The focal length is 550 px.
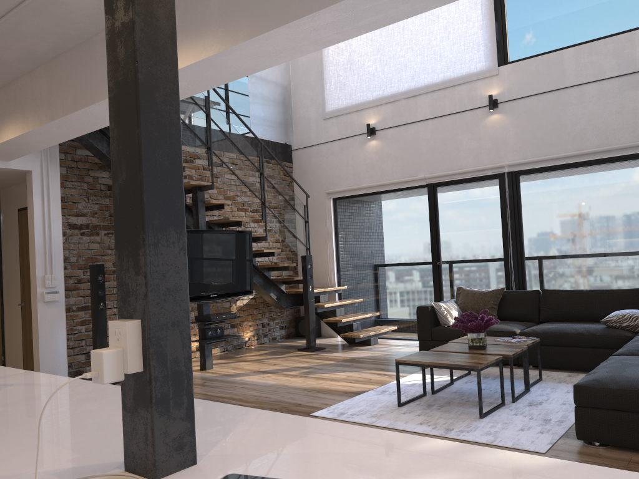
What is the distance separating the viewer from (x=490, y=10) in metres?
6.60

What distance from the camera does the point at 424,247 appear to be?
726 cm

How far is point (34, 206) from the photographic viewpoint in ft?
17.9

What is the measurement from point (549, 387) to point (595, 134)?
2998mm

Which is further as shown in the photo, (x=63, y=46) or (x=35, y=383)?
(x=63, y=46)

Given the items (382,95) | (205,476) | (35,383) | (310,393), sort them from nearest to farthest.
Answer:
(205,476) < (35,383) < (310,393) < (382,95)

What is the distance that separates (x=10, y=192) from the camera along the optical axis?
262 inches

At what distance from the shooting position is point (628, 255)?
5.81 m

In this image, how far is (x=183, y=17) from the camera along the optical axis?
3069 millimetres

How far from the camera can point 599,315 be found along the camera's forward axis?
5397mm

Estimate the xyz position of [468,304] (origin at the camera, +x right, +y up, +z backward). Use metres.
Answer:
(1.64, -0.62, -6.07)

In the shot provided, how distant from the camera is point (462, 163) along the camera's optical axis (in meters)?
6.85

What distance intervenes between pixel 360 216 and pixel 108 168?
3.53 metres

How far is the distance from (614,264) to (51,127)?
5547mm

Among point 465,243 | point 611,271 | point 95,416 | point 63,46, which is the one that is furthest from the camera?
point 465,243

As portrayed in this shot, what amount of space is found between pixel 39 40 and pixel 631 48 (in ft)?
18.0

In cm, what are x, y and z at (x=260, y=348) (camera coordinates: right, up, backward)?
(-79, -134, -740)

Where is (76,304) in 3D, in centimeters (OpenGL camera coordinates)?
(-251, -58, -572)

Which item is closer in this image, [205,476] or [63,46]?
[205,476]

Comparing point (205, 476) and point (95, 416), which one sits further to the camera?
point (95, 416)

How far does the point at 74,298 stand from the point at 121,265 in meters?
5.13

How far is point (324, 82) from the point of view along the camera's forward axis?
8149mm

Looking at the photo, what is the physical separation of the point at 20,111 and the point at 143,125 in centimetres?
392
